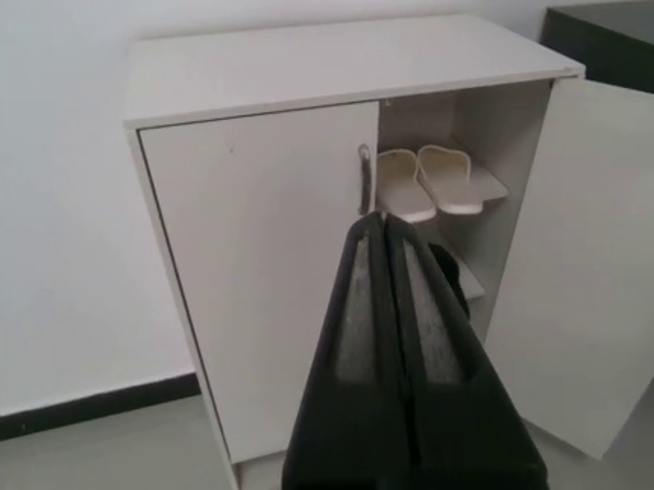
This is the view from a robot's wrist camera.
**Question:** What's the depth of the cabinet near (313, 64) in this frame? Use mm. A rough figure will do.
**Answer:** 607 mm.

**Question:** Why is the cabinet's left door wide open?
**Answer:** The left door is closed; it's the right door that is open.

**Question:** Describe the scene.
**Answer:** A white two-door cabinet stands against a pale wall with a dark baseboard. Its right door is open, showing a pair of light slippers on a shelf and something dark below them. A black gripper reaches in from the bottom of the view.

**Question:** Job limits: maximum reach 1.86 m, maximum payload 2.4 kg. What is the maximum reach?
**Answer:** The maximum reach is 1.86 m.

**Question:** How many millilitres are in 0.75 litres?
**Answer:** 750 millilitres.

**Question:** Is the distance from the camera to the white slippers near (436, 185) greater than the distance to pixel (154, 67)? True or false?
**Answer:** True

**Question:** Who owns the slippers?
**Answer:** Can't tell from the photo.

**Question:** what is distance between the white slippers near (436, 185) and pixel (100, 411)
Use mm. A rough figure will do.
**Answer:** Close to 914 mm.

